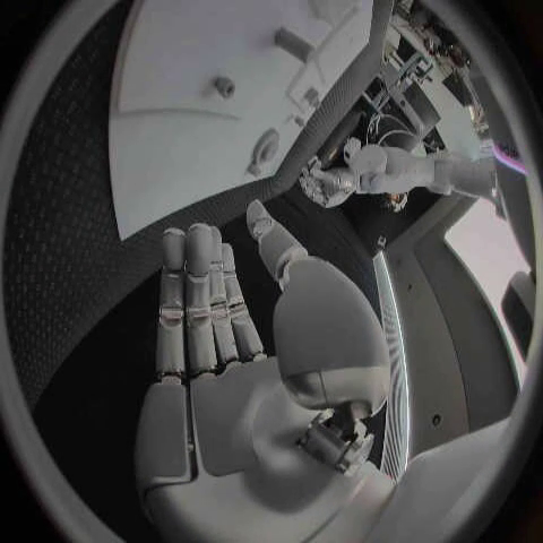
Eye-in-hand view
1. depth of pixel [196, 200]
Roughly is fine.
The depth is 201 millimetres.
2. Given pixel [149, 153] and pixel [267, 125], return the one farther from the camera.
Pixel [267, 125] lies farther out.
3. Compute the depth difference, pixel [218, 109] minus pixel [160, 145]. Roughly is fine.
It's 22 millimetres farther away.
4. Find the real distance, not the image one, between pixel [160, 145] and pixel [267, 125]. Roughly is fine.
173 millimetres or so.
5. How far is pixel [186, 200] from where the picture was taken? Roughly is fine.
Its depth is about 182 millimetres.
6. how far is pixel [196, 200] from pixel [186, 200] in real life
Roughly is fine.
I'd say 21 millimetres.
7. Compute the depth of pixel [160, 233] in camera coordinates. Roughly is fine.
It's roughly 181 millimetres from the lens.
